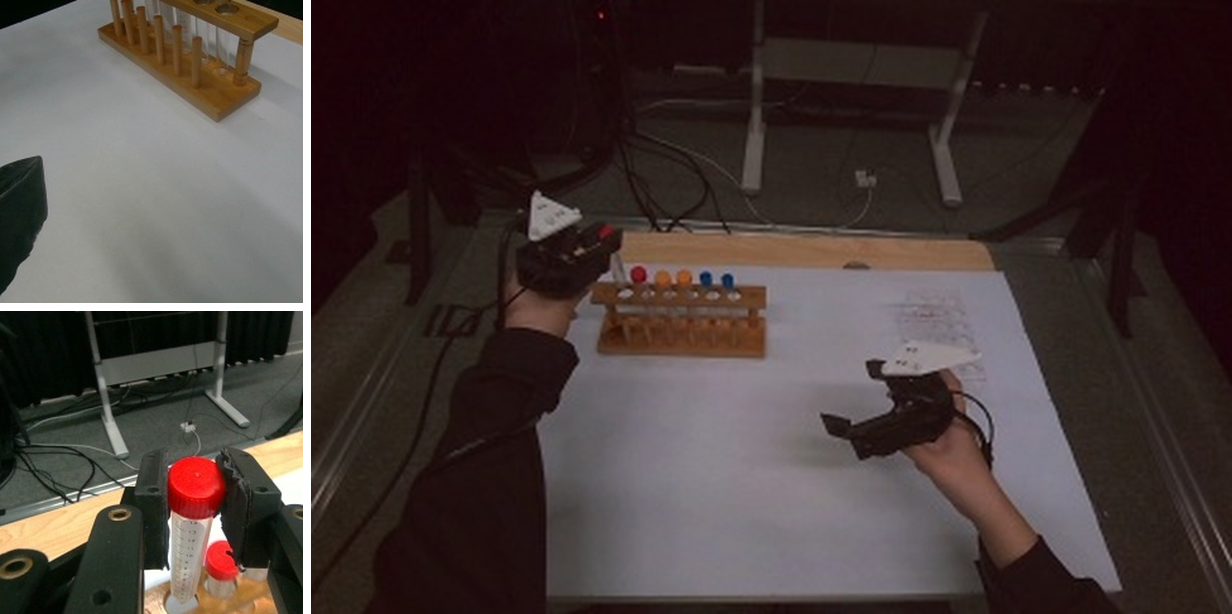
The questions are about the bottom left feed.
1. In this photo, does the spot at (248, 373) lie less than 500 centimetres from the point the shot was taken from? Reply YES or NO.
YES
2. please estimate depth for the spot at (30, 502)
Estimated at 125 centimetres.
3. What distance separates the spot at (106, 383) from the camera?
The camera is 161 centimetres from the spot at (106, 383).
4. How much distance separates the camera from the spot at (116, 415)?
180 centimetres from the camera.
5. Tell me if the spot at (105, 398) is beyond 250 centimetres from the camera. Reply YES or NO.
NO
